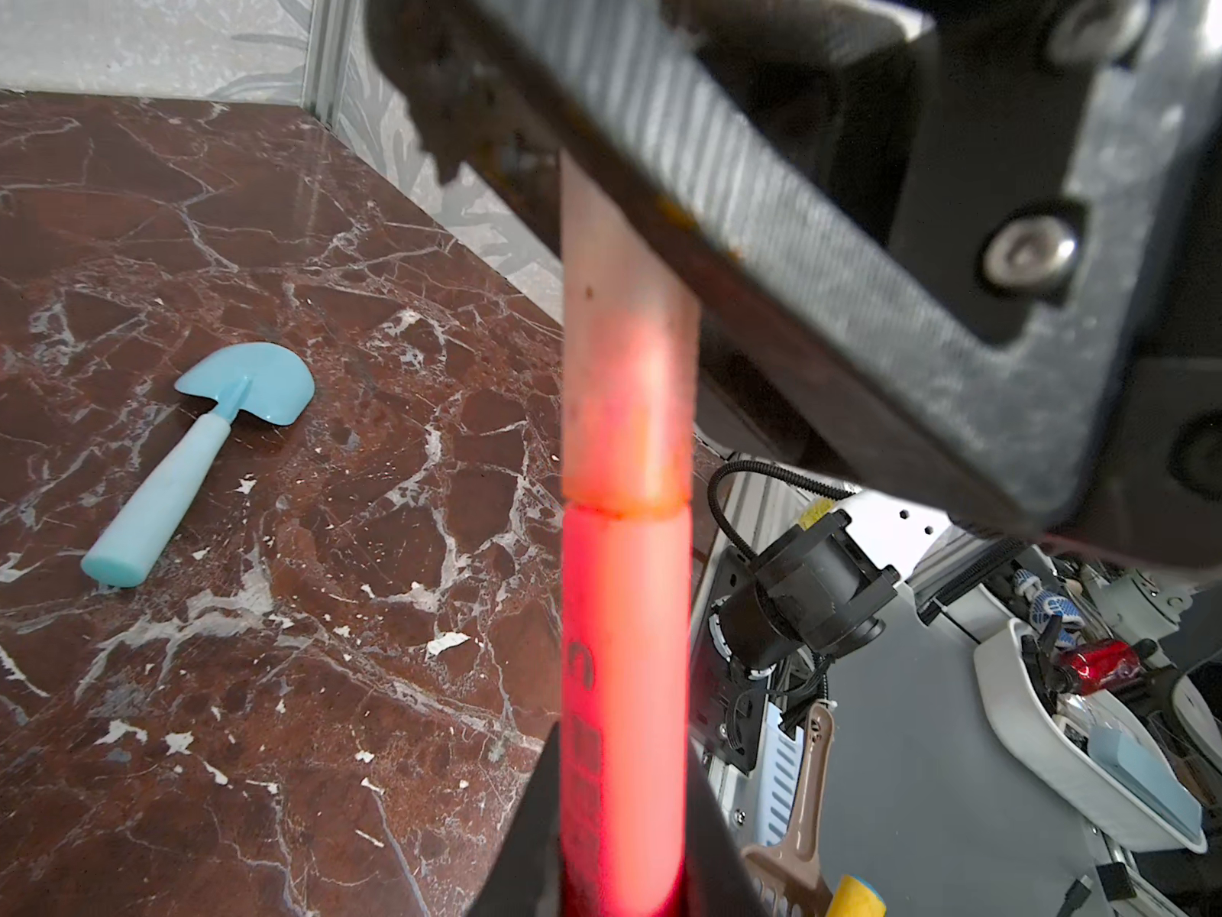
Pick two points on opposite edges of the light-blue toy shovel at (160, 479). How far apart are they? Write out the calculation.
True size ≈ 19.0 cm
Opposite edges: (81, 564), (284, 348)
Size in pixels = sqrt((284 - 81)^2 + (564 - 348)^2) = 296 px
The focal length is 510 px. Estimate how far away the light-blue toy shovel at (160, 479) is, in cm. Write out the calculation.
Distance = focal length * true size / size in pixels = 510 * 19.0 / 296 = 32.7 cm
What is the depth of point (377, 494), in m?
0.372
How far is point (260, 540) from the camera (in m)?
0.312
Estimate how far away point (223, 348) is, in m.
0.380
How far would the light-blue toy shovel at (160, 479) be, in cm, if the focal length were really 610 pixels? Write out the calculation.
Distance = focal length * true size / size in pixels = 610 * 19.0 / 296 = 39.2 cm
